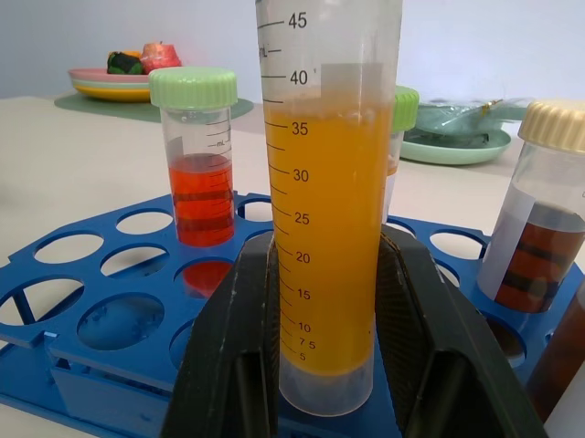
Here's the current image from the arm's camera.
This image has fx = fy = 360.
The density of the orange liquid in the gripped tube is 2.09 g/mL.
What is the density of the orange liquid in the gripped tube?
The orange liquid's density is 2.09 g/mL.
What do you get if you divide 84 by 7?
Dividing 84 by 7 gives 12.
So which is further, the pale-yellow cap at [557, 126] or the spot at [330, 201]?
the pale-yellow cap
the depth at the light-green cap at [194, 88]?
14.9 cm
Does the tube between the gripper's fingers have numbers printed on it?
Yes, it does.
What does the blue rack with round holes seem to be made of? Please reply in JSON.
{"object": "blue rack", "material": "plastic"}
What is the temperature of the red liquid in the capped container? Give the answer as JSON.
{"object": "red liquid", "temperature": null, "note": "can't tell from the photo"}
